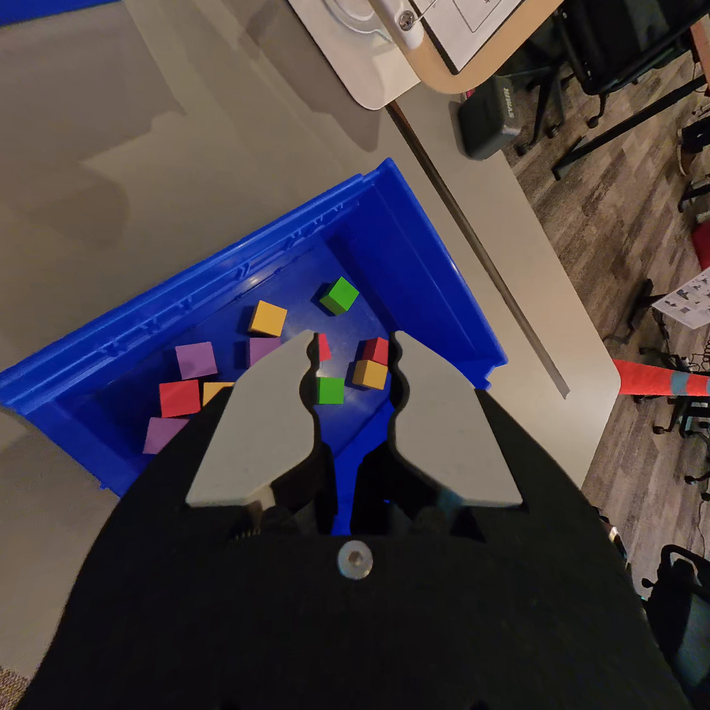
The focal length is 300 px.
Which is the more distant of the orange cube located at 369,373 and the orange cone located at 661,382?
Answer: the orange cone
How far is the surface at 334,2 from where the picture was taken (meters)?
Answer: 0.333 meters
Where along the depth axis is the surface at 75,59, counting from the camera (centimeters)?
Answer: 22.8 centimeters
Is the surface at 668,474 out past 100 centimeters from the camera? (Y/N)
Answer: Y
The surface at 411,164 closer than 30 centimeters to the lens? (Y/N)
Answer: N
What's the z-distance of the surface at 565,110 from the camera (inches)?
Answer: 79.6 inches
